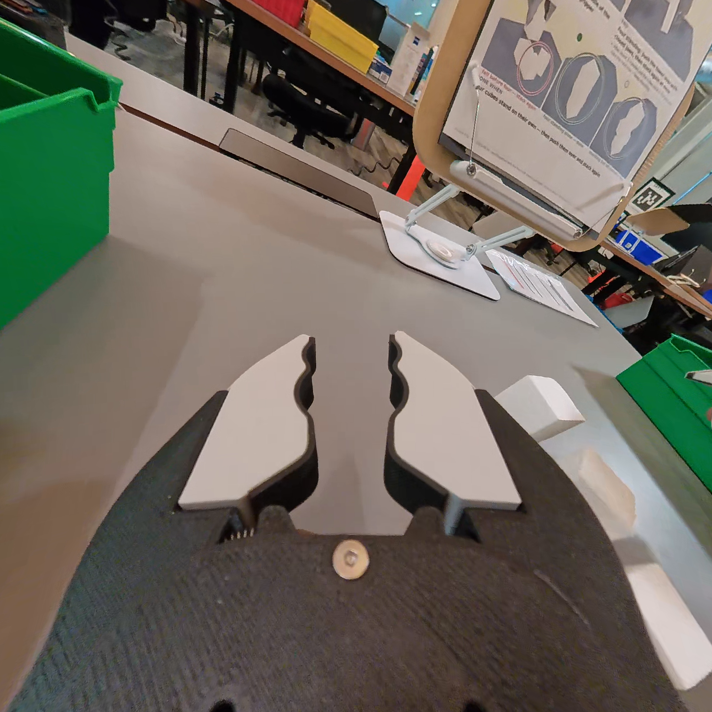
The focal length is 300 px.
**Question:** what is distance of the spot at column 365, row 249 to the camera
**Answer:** 415 mm

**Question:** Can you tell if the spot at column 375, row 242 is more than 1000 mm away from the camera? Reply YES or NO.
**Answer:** NO

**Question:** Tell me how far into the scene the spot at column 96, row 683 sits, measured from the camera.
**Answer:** 38 mm

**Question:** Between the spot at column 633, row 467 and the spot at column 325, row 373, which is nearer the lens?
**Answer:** The spot at column 325, row 373

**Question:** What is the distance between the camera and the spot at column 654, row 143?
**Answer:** 387 mm

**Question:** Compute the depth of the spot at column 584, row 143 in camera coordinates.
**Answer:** 362 mm

